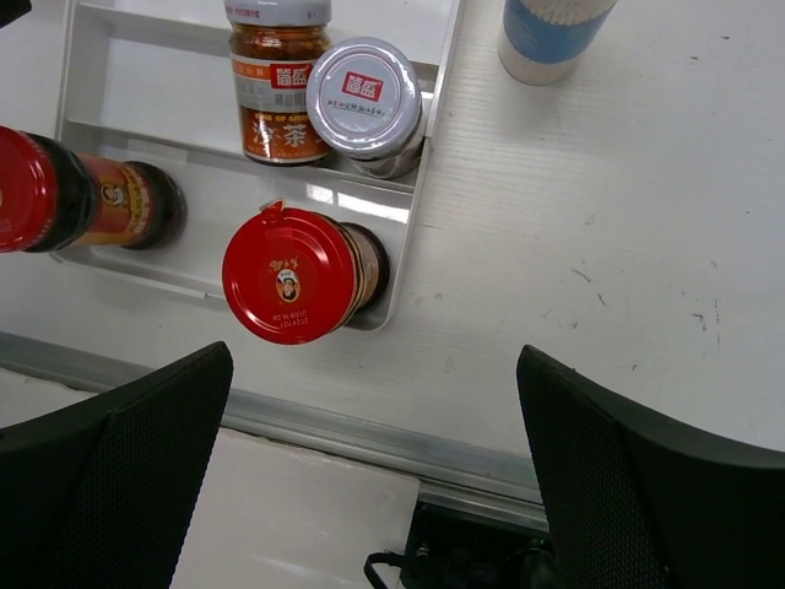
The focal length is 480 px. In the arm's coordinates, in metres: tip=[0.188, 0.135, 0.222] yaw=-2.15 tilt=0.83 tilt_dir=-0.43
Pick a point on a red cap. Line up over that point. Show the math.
Red cap: pixel (290, 279)
Going straight down, the gripper lands at: (429, 303)
Gap right in the image ≈ -0.053 m
Gap up in the image ≈ 0.022 m
Image right, in the arm's axes = (cos(yaw), sin(yaw)) = (cos(-2.15), sin(-2.15)) = (-0.547, -0.837)
Image up, in the arm's axes = (-sin(yaw), cos(yaw)) = (0.837, -0.547)
Move = gap right · image right + gap up · image up = -0.053 · (-0.547, -0.837) + 0.022 · (0.837, -0.547) = (0.047, 0.032) m
Goal = tip + move = (0.188, 0.135) + (0.047, 0.032) = (0.235, 0.167) m
Length of the move = √(0.047² + 0.032²) = 0.057 m
Lined up before moving (within 0.02 m)? 0.057 ≥ 0.02, so no
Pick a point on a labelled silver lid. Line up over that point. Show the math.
Labelled silver lid: pixel (363, 103)
Going straight down, the gripper lands at: (429, 303)
Gap right in the image ≈ -0.028 m
Gap up in the image ≈ 0.113 m
Image right, in the arm's axes = (cos(yaw), sin(yaw)) = (cos(-2.15), sin(-2.15)) = (-0.547, -0.837)
Image up, in the arm's axes = (-sin(yaw), cos(yaw)) = (0.837, -0.547)
Move = gap right · image right + gap up · image up = -0.028 · (-0.547, -0.837) + 0.113 · (0.837, -0.547) = (0.110, -0.038) m
Goal = tip + move = (0.188, 0.135) + (0.110, -0.038) = (0.298, 0.097) m
Length of the move = √(0.110² + (-0.038)²) = 0.116 m
Lined up before moving (within 0.02 m)? 0.116 ≥ 0.02, so no
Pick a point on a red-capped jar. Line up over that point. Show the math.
Red-capped jar: pixel (64, 199)
Going straight down, the gripper lands at: (429, 303)
Gap right in the image ≈ -0.186 m
Gap up in the image ≈ 0.063 m
Image right, in the arm's axes = (cos(yaw), sin(yaw)) = (cos(-2.15), sin(-2.15)) = (-0.547, -0.837)
Image up, in the arm's axes = (-sin(yaw), cos(yaw)) = (0.837, -0.547)
Move = gap right · image right + gap up · image up = -0.186 · (-0.547, -0.837) + 0.063 · (0.837, -0.547) = (0.154, 0.121) m
Goal = tip + move = (0.188, 0.135) + (0.154, 0.121) = (0.342, 0.256) m
Length of the move = √(0.154² + 0.121²) = 0.196 m
Lined up before moving (within 0.02 m)? 0.196 ≥ 0.02, so no
